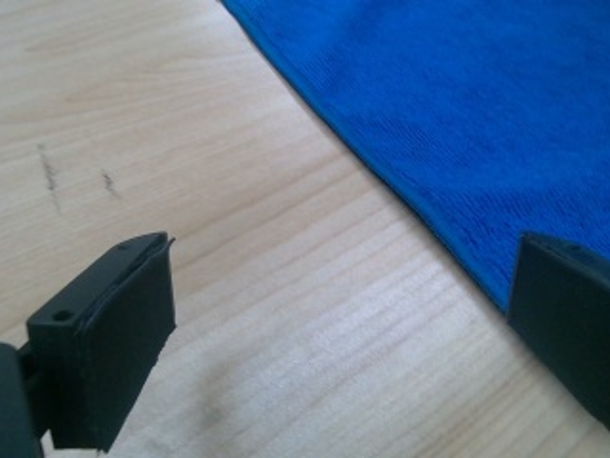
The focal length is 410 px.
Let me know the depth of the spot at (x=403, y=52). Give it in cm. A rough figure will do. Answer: 22 cm.
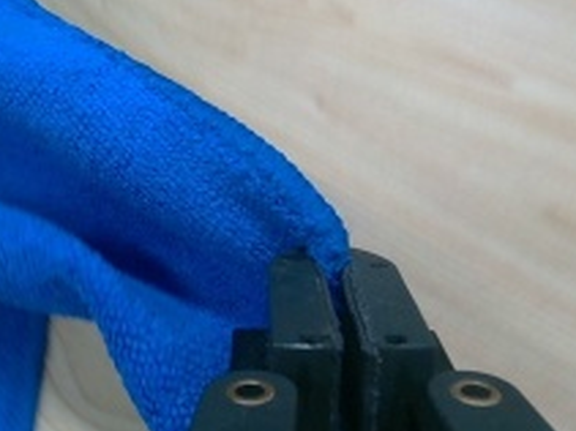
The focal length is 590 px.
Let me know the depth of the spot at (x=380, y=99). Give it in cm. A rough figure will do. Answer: 23 cm.
